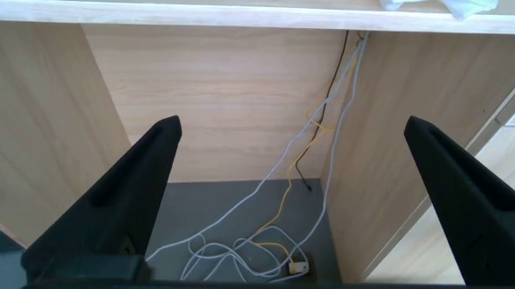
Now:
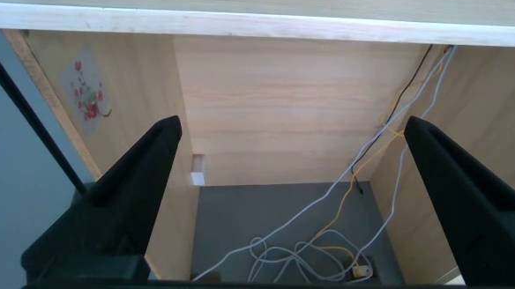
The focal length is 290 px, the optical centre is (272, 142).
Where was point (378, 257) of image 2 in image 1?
[316, 254]
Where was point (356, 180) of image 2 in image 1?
[302, 177]
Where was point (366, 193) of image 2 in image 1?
[315, 190]
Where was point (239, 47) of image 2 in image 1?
[151, 42]
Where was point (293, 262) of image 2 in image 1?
[229, 258]
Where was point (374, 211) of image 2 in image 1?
[320, 208]
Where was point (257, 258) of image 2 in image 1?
[193, 254]
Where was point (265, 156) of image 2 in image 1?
[207, 152]
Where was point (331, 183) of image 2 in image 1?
[279, 180]
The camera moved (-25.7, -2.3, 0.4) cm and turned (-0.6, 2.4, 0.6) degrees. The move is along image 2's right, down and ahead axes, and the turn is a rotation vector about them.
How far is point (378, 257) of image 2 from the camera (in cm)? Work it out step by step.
In image 1: (316, 254)
Lens distortion: small
Without the rotation = (316, 254) rotated by (0.6, -2.4, -0.6) degrees = (305, 250)
Disparity in x = 305 - 378 = -73 px
Pixels from centre = 305 - 272 = 33 px
Depth = (focal length · move right - pixels from centre · move ahead) / disparity = (290 · (-25.7) - 33 · 0.4) / (-73) = (-7453 - 13.2) / (-73) = -7466.2 / (-73) = 102.3 cm
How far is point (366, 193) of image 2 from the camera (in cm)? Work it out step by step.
In image 1: (315, 190)
Lens distortion: small
Without the rotation = (315, 190) rotated by (0.6, -2.4, -0.6) degrees = (303, 186)
Disparity in x = 303 - 366 = -63 px
Pixels from centre = 303 - 272 = 31 px
Depth = (focal length · move right - pixels from centre · move ahead) / disparity = (290 · (-25.7) - 31 · 0.4) / (-63) = (-7453 - 12.4) / (-63) = -7465.4 / (-63) = 118.5 cm
